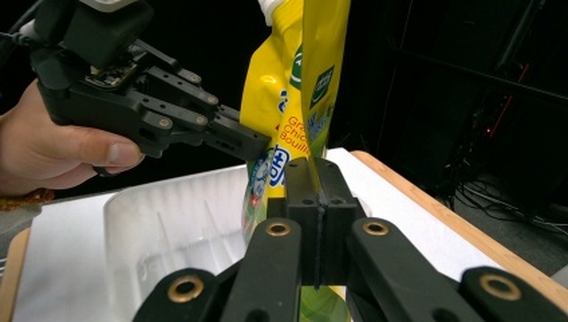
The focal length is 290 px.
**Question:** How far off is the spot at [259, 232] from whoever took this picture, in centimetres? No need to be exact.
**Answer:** 7 centimetres

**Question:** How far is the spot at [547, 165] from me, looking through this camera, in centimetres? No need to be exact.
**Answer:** 137 centimetres

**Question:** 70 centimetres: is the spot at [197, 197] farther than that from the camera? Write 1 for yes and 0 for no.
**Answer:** 0

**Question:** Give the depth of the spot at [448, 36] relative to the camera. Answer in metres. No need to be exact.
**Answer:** 1.46 metres

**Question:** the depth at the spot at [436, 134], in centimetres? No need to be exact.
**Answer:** 144 centimetres

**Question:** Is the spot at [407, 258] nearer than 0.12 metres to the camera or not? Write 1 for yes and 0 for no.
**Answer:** 1

